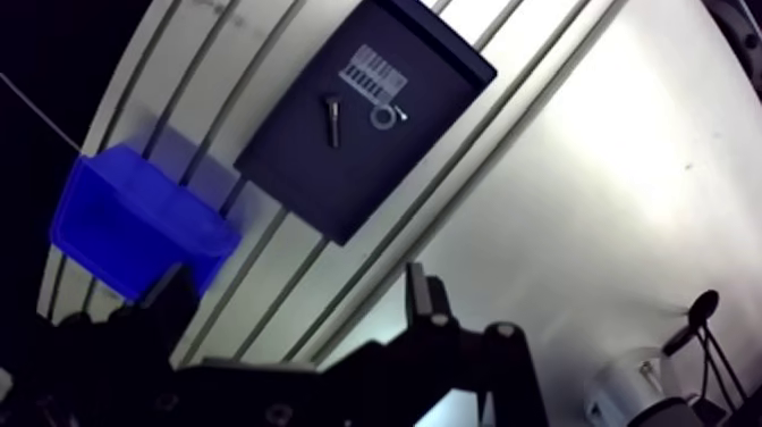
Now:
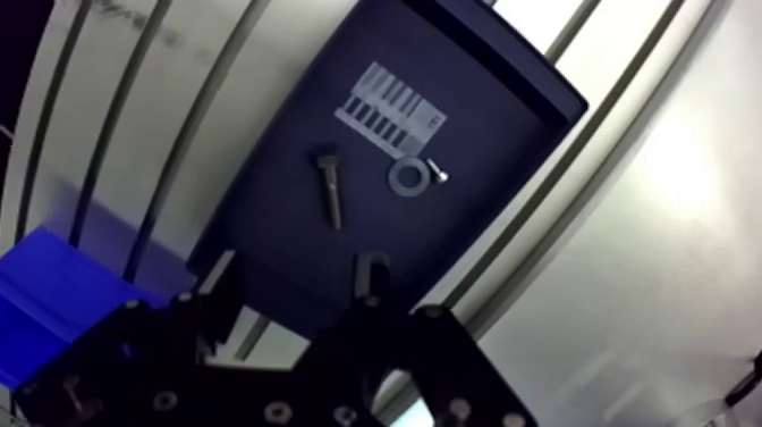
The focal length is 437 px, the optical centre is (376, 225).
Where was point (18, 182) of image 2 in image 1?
[109, 110]
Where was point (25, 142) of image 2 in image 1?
[121, 83]
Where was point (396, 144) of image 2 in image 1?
[375, 95]
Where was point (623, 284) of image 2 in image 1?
[542, 210]
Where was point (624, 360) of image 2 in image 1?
[552, 281]
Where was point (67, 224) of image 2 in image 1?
[143, 142]
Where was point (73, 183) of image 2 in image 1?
[154, 112]
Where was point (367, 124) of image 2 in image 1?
[358, 81]
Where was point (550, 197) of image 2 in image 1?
[480, 138]
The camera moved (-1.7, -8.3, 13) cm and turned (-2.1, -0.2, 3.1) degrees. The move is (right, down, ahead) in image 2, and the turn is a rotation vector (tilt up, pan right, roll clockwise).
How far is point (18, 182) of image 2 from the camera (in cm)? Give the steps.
Match in image 1: (109, 110)
Lens distortion: too large to triangulate
Depth ≈ 23.1 cm
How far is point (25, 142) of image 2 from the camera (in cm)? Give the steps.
Match in image 1: (121, 83)
Lens distortion: too large to triangulate
Depth ≈ 22.0 cm
